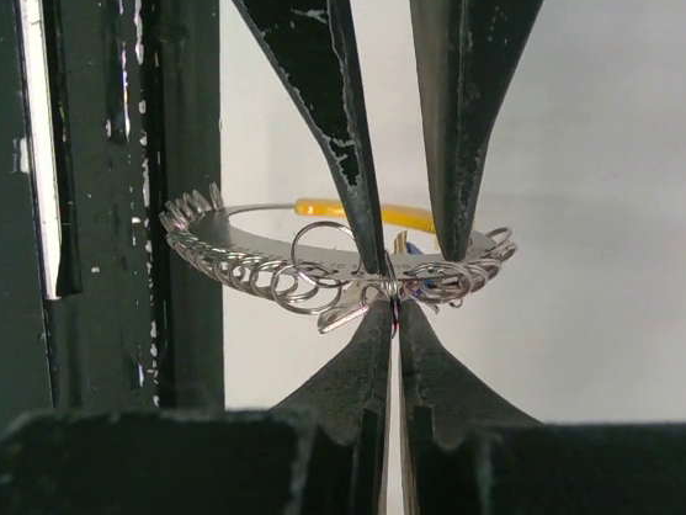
distance from camera to the surface at (259, 281)? (Unit: centimetres)
18.2 cm.

Depth to the surface at (563, 185), please. (Unit: centimetres)
34.3 cm.

Let me check the distance from the surface at (685, 261) to the surface at (182, 399). (Unit: centimetres)
36.8 cm.

Tell which is farther away: the surface at (685, 261) or the surface at (484, 511).
The surface at (685, 261).

